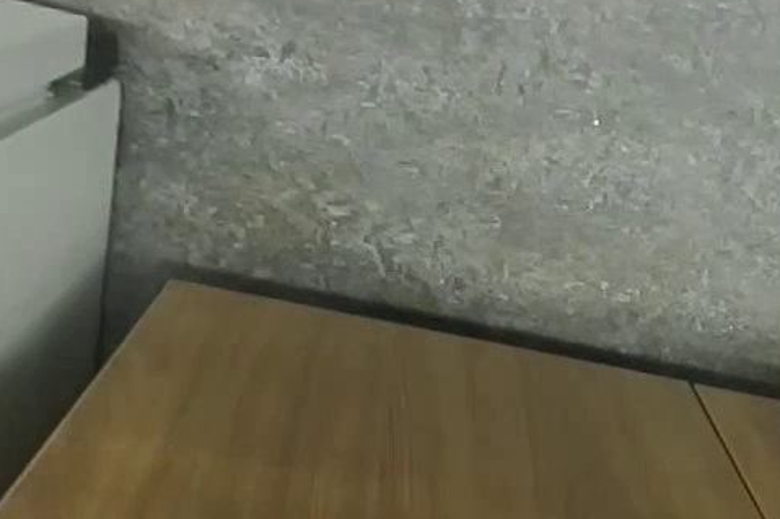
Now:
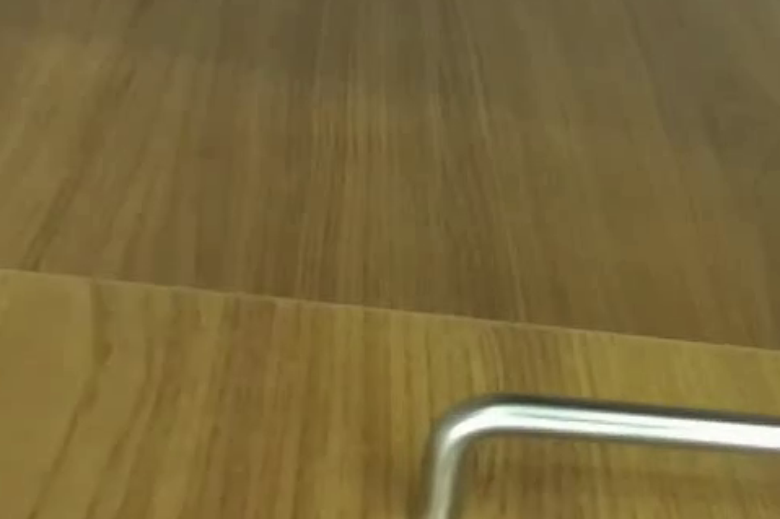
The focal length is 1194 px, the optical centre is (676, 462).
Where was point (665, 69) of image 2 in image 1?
[548, 459]
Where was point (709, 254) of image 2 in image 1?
out of view
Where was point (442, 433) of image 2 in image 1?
out of view
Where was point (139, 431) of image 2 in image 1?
out of view
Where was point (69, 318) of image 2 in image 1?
out of view
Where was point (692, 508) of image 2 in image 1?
out of view
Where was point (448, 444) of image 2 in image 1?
out of view
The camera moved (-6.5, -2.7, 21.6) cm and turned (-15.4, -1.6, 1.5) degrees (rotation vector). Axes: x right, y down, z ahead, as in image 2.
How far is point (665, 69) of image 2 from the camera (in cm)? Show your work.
In image 1: (548, 459)
Lens distortion: small
With the camera's turn undone = (548, 459) rotated by (15.4, 1.6, -1.5) degrees = (573, 133)
Disparity in x = 573 - 665 = -92 px
Pixels from centre = 573 - 676 = -103 px
Depth = (focal length * move right - pixels from centre * move ahead) / disparity = (1194 * (-6.5) - (-103) * 21.6) / (-92) = (-7761 - (-2224.8)) / (-92) = -5536.2 / (-92) = 60.2 cm
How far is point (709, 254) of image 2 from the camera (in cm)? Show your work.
In image 1: out of view, so can't triangulate
Depth by eye: about 44.8 cm
